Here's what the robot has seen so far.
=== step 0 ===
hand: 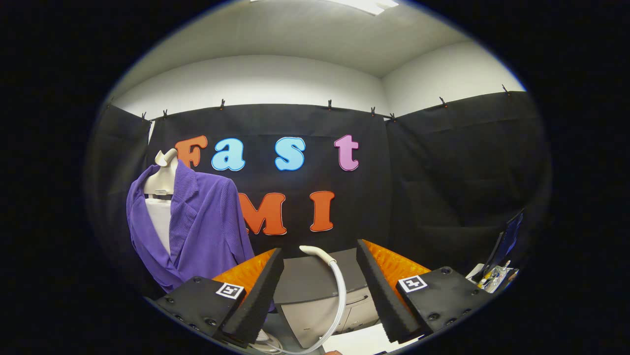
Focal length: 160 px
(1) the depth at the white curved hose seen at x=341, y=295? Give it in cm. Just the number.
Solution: 38.1
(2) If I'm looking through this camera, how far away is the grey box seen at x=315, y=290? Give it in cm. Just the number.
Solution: 41.9
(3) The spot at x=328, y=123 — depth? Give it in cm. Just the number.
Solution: 116.5
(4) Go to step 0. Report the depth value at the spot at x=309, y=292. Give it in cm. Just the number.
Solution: 41.1
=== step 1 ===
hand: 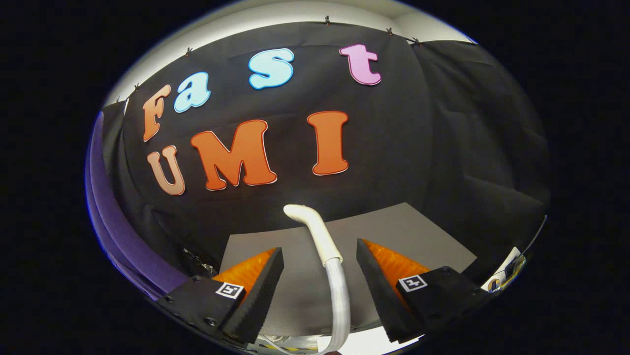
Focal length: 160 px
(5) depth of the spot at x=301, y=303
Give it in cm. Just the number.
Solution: 19.0
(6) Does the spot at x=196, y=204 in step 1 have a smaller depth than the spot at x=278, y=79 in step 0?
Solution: Yes.
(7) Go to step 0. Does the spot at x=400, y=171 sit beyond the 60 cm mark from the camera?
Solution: Yes.
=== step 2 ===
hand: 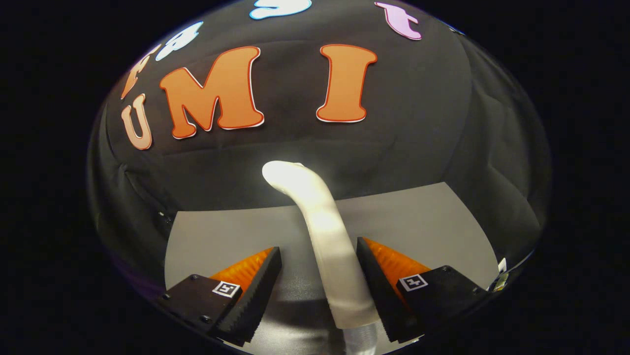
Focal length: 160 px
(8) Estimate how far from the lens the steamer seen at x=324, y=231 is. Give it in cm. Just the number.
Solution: 13.5
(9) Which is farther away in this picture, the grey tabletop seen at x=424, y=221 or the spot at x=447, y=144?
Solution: spot at x=447, y=144
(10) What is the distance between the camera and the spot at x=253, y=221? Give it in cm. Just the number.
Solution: 18.4
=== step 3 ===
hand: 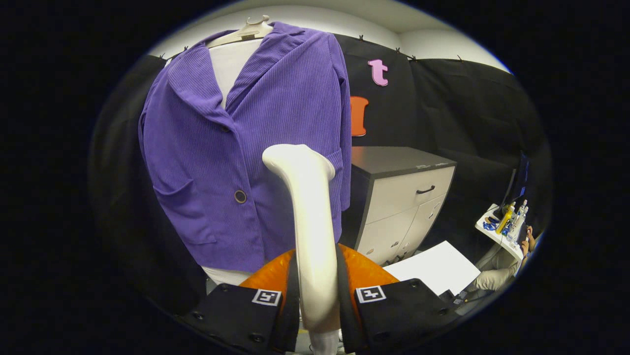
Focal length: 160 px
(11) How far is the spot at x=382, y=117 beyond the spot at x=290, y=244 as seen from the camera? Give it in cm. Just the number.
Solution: 74.3
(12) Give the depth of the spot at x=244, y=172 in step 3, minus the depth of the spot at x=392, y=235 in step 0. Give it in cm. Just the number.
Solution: -100.3
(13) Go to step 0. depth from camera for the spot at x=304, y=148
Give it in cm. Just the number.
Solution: 109.2
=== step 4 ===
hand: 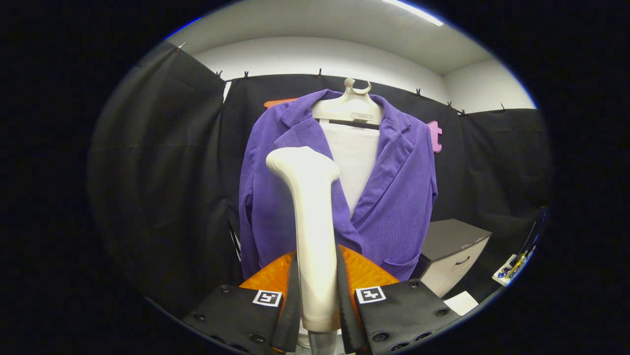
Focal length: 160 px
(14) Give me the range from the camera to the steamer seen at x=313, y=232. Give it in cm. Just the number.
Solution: 11.5
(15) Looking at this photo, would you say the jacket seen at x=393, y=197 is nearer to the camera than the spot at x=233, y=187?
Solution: Yes.
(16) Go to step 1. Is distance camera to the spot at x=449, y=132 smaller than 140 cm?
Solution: Yes.
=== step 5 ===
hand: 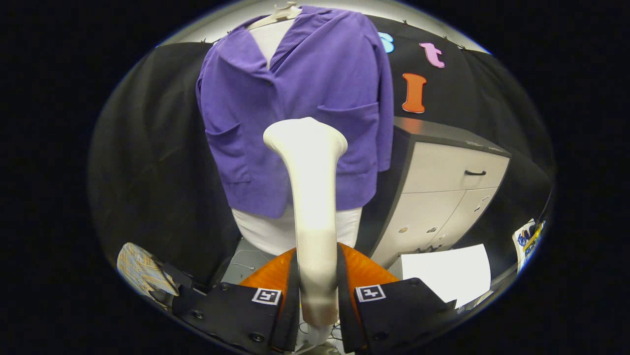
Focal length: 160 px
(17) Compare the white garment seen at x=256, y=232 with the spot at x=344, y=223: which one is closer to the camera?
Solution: spot at x=344, y=223
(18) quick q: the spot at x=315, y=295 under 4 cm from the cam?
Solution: No.
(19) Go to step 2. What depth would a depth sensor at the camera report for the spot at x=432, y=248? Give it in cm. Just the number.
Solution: 15.4
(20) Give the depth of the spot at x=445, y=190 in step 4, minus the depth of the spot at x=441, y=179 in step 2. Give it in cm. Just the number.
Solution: 32.3
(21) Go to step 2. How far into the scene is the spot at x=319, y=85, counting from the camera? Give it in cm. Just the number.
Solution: 39.0
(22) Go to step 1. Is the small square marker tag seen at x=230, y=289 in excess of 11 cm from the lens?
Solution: No.
